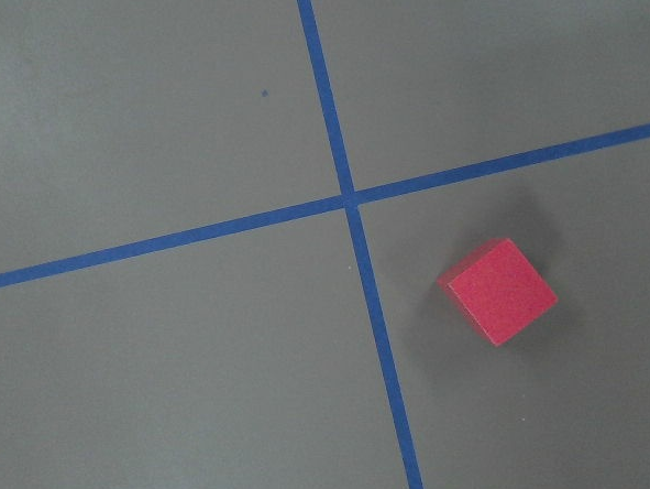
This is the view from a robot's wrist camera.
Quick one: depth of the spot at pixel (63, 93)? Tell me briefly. Roughly 39.1 centimetres from the viewpoint.
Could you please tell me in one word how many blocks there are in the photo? One
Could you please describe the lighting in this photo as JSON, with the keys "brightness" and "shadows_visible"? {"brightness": "dim", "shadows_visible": true}
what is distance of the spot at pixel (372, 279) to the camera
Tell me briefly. Maybe 38.0 centimetres.
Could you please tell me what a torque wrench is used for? A torque wrench is used to tighten a bolt or nut to a specific torque.
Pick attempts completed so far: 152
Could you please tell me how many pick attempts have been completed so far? So far, 152 pick attempts have been completed.
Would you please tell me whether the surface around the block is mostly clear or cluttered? Mostly clear
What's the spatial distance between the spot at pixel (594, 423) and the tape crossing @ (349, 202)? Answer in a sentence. I'd say 24.1 centimetres.
